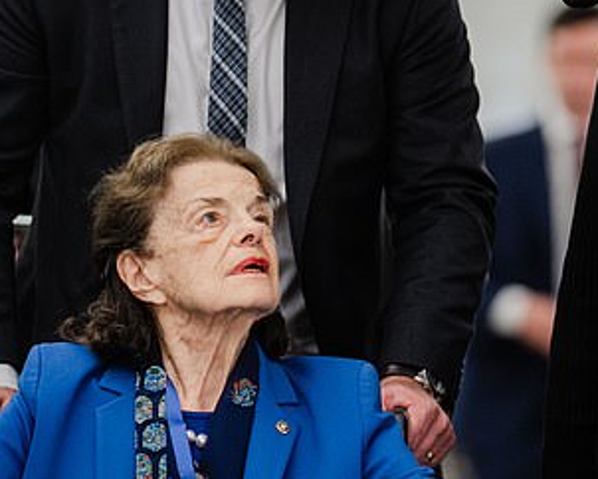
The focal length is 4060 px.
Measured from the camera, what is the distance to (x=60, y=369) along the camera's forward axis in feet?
18.2

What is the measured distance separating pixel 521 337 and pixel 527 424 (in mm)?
220

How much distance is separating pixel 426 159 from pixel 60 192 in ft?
1.85

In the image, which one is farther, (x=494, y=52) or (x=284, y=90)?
(x=494, y=52)

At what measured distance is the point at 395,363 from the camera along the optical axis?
5823 millimetres

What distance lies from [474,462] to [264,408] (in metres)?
4.65

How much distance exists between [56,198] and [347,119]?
18.7 inches

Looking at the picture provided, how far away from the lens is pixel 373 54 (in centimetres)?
612

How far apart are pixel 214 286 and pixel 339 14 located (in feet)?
2.24

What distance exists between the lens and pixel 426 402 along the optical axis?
5718 millimetres

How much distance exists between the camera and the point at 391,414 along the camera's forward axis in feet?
18.5

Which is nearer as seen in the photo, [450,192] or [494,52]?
[450,192]

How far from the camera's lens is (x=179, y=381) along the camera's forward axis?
562cm

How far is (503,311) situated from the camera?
10.1 meters

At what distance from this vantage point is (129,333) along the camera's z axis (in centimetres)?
563

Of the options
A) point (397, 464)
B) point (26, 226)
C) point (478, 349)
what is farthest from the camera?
point (478, 349)

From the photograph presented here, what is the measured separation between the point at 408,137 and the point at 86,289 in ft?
1.77

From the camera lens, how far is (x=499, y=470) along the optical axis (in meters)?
10.0

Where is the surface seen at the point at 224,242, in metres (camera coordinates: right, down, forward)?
(-0.10, 0.00, 5.61)

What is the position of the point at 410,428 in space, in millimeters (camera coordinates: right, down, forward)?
(157, 265, 5676)

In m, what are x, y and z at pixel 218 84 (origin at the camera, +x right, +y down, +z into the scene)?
(-0.12, -0.23, 6.03)

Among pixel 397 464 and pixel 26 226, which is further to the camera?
pixel 26 226

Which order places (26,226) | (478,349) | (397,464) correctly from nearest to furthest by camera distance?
1. (397,464)
2. (26,226)
3. (478,349)
